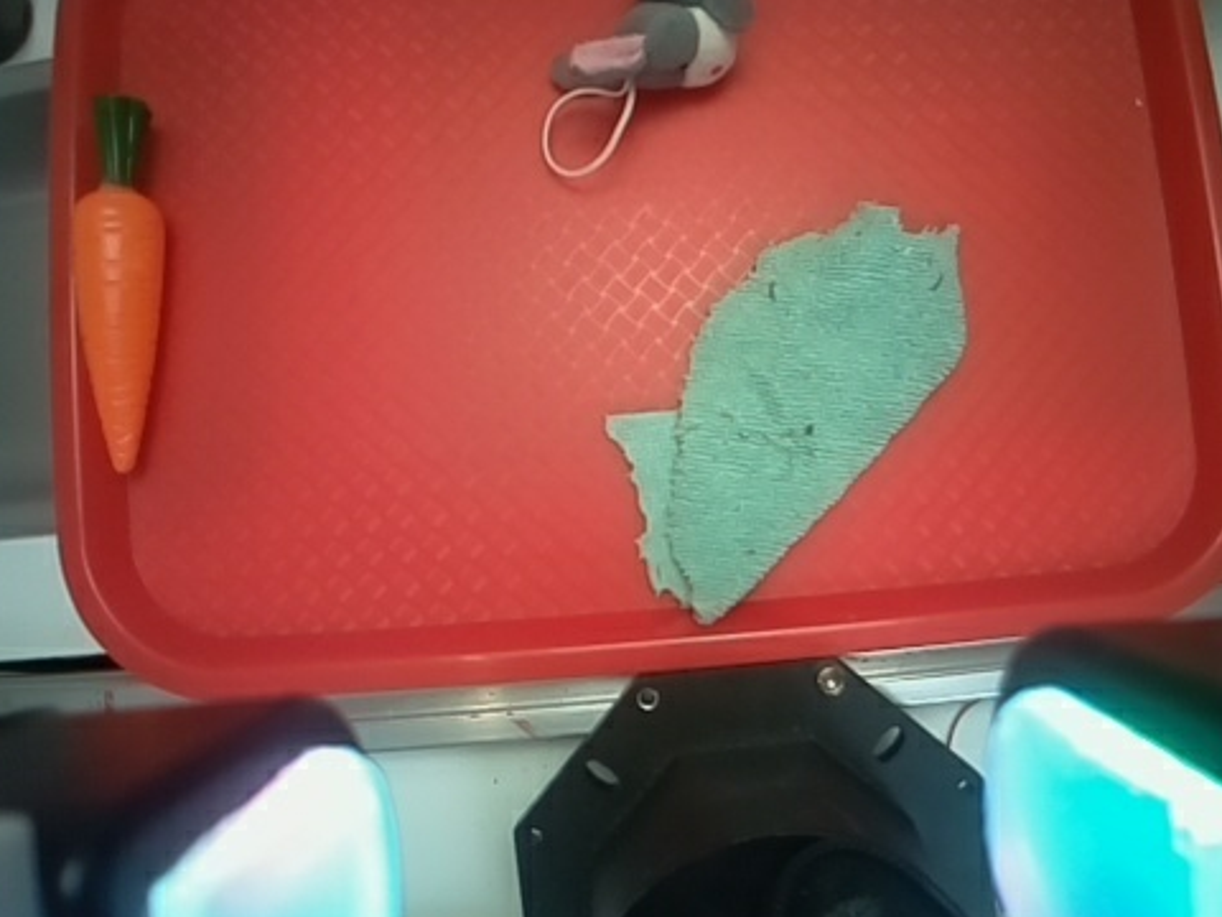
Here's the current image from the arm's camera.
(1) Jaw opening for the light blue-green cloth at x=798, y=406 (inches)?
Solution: 3 in
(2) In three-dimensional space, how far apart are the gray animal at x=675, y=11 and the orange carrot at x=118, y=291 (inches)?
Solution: 8 in
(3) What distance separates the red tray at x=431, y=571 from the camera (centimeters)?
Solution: 29 cm
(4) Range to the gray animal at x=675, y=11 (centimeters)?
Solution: 26 cm
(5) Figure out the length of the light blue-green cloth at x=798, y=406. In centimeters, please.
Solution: 15 cm
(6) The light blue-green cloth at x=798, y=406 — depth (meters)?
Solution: 0.28 m
